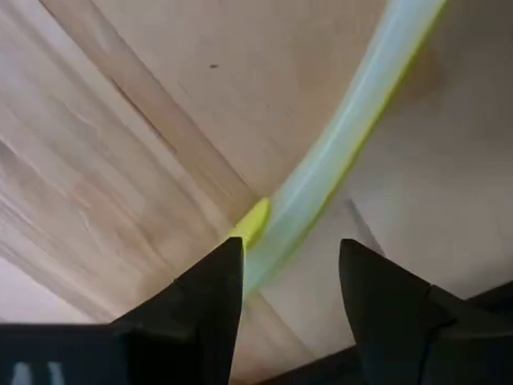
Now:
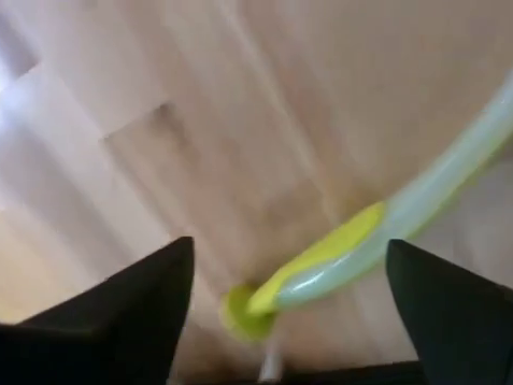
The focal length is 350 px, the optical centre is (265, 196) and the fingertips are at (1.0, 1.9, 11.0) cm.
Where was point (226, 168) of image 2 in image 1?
[77, 185]
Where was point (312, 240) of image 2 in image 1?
[204, 248]
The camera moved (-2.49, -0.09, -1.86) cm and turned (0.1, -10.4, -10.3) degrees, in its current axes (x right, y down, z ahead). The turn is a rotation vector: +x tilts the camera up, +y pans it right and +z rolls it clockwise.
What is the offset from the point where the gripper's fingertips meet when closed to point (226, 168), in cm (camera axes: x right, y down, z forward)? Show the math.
In image 1: (77, 185)
Lens distortion: small
Without the rotation = (77, 185) rotated by (-0.1, 10.4, 10.3) degrees = (156, 161)
Disparity in x = 156 − 226 = -70 px
Pixels from centre = 156 − 265 = -109 px
Depth = (focal length × move right − pixels from centre × move ahead) ÷ disparity = (350 × (-2.49) − (-109) × (-1.86)) ÷ (-70) = (-871.5 − 202.74) ÷ (-70) = -1074.24 ÷ (-70) = 15.3 cm
Right of the camera = (x − centre x) × depth ÷ focal length = (226 − 265) × 15.3 ÷ 350 = -1.7 cm
Down from the camera = (y − centre y) × depth ÷ focal length = (168 − 196) × 15.3 ÷ 350 = -1.2 cm
From the fingertips = (right, down, depth) − fingertips = (-1.7, -1.2, 15.3) − (1.0, 1.9, 11.0) = (-2.7, -3.1, 4.3) cm
Between the fingers? no
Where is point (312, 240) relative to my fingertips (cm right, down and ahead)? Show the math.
In image 1: (204, 248)
Lens distortion: small
Without the rotation = (204, 248) rotated by (-0.1, 10.4, 10.3) degrees = (260, 242)
Disparity in x = 260 − 312 = -52 px
Pixels from centre = 260 − 265 = -5 px
Depth = (focal length × move right − pixels from centre × move ahead) ÷ disparity = (350 × (-2.49) − (-5) × (-1.86)) ÷ (-52) = (-871.5 − 9.3) ÷ (-52) = -880.8 ÷ (-52) = 16.9 cm
Right of the camera = (x − centre x) × depth ÷ focal length = (312 − 265) × 16.9 ÷ 350 = 2.3 cm
Down from the camera = (y − centre y) × depth ÷ focal length = (240 − 196) × 16.9 ÷ 350 = 2.1 cm
From the fingertips = (right, down, depth) − fingertips = (2.3, 2.1, 16.9) − (1.0, 1.9, 11.0) = (1.3, 0.2, 5.9) cm
Between the fingers? no
